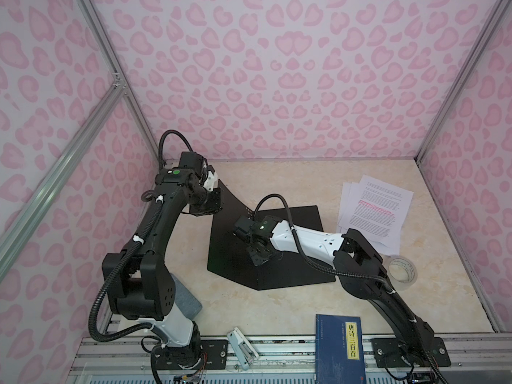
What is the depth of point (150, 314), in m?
0.465
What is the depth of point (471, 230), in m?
0.968
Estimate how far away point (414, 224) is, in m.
1.025
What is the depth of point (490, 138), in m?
0.882
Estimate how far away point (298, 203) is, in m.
1.083
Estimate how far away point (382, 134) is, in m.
1.165
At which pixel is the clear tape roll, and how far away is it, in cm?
(402, 272), 90.3 cm
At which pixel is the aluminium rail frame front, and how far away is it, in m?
(495, 359), 0.744 m
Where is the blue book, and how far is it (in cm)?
(339, 359), 72.9 cm
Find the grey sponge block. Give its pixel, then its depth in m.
(189, 304), 0.807 m
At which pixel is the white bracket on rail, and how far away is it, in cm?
(246, 354), 73.3 cm
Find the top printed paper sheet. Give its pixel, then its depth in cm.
(382, 208), 106.7 cm
